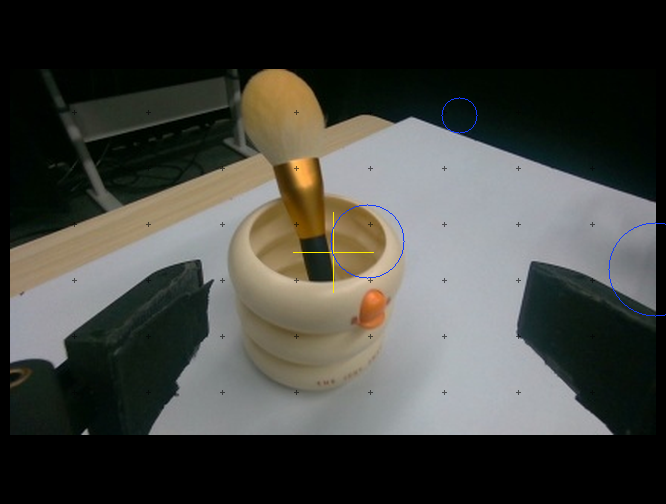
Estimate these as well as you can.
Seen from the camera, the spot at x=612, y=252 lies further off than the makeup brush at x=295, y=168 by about 17 cm.
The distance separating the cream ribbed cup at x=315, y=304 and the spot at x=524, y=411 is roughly 18 cm.
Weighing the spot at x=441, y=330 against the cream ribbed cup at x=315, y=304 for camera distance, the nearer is the cream ribbed cup at x=315, y=304.
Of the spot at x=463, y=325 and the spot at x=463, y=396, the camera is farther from the spot at x=463, y=325.
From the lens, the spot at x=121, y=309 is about 6 cm away.
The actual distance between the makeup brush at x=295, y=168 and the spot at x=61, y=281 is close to 24 cm.
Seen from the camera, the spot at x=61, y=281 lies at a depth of 28 cm.
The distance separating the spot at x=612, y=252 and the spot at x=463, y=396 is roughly 27 cm.
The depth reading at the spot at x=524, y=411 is 23 cm.
